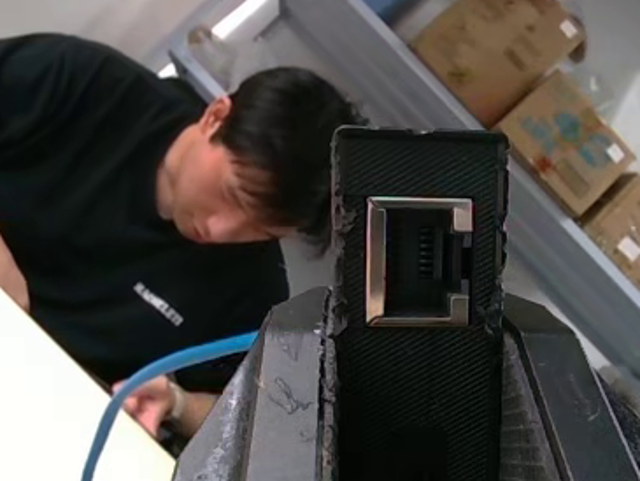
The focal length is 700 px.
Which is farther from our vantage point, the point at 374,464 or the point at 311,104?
the point at 311,104

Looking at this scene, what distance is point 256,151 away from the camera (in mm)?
763

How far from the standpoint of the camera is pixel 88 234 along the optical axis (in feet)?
2.88

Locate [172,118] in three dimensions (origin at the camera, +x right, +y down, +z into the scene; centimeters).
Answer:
(-18.6, -15.4, 88.5)

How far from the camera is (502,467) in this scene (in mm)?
81

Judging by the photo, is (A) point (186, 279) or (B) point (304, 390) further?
(A) point (186, 279)

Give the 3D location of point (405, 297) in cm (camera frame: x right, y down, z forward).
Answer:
(1.0, 0.7, 8.4)

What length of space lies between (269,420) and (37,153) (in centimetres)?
85.9

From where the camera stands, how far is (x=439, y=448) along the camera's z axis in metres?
0.08

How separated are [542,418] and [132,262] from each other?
2.862ft

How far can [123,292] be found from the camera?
2.954ft

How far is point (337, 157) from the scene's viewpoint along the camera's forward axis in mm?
88

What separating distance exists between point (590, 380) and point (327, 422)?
2.9cm

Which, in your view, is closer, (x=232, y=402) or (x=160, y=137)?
(x=232, y=402)

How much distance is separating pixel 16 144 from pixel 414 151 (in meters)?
0.85

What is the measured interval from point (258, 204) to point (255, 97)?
0.390ft

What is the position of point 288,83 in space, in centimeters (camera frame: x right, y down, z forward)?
(-3.5, -17.3, 76.9)

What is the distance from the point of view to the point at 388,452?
0.08m

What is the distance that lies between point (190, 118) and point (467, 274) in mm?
845

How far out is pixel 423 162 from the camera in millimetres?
87

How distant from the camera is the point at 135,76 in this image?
2.907 feet
